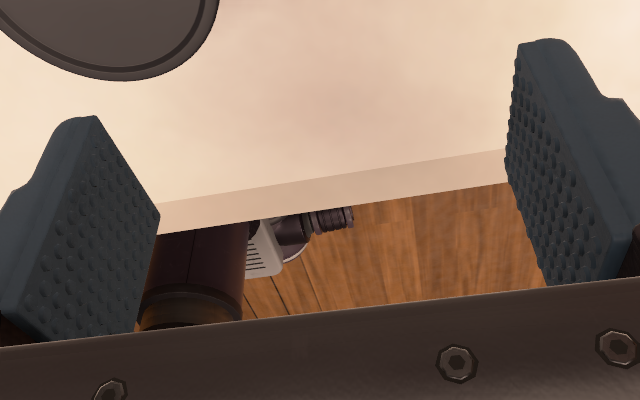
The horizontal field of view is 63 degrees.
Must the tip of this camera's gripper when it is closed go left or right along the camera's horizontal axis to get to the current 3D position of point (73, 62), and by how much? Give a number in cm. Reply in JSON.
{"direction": "left", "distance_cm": 10.0}

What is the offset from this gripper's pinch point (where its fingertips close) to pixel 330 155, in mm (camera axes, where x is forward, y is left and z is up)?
(250, -9, 18)

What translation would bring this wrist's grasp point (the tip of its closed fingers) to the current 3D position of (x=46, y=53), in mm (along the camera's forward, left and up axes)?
(83, 109, 45)

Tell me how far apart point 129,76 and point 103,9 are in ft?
0.096

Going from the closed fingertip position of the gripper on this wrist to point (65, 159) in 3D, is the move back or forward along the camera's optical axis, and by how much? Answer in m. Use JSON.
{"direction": "back", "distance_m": 0.018}

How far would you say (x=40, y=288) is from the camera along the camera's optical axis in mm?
95

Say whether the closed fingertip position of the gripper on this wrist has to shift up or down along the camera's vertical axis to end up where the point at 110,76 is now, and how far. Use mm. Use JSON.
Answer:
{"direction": "up", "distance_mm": 38}

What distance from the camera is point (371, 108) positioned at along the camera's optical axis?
35.0 centimetres

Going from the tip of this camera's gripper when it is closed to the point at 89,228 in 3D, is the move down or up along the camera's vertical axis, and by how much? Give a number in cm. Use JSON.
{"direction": "down", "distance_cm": 2.1}

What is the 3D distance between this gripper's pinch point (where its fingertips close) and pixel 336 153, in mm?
250

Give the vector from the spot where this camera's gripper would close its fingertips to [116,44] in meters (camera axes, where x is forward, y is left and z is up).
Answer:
(0.083, 0.081, 0.049)

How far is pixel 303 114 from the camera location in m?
0.352

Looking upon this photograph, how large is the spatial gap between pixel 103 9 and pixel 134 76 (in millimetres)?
30

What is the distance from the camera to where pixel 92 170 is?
4.63 inches

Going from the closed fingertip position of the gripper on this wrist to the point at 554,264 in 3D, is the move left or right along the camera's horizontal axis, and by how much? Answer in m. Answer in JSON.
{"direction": "right", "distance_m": 0.049}

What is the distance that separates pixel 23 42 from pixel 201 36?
7.1 cm

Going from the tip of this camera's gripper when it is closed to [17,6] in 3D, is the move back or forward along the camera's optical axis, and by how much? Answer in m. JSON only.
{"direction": "forward", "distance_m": 0.070}

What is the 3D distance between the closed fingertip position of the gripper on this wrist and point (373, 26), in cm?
19.8

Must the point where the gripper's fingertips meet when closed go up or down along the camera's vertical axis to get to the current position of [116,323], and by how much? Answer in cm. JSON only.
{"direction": "down", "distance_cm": 4.2}

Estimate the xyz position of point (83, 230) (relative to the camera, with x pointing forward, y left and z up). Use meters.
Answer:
(0.110, 0.049, -0.006)
